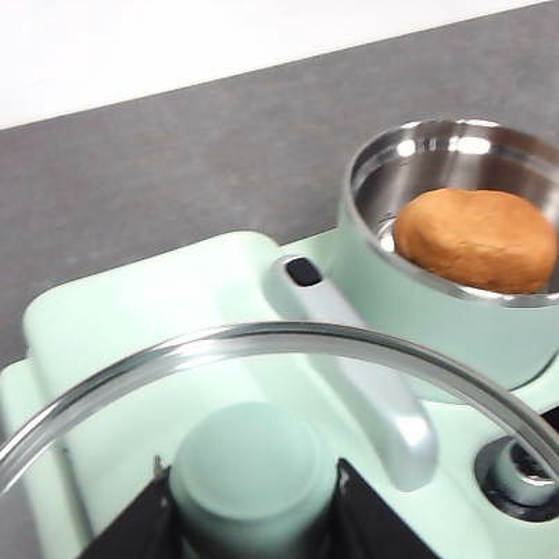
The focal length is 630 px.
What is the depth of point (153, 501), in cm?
10.3
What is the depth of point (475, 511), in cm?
29.6
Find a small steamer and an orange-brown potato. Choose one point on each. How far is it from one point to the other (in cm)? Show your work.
Small steamer: pixel (480, 298), depth ≈ 31.0 cm
Orange-brown potato: pixel (477, 239), depth ≈ 34.2 cm
Difference in the image plane ≈ 3.6 cm
Depth difference = 34.2 − 31.0 = 3.2 cm
Distance = √(difference in the image plane² + depth difference²) = √(3.6² + 3.2²) = 4.8 cm
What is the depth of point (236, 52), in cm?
68.6
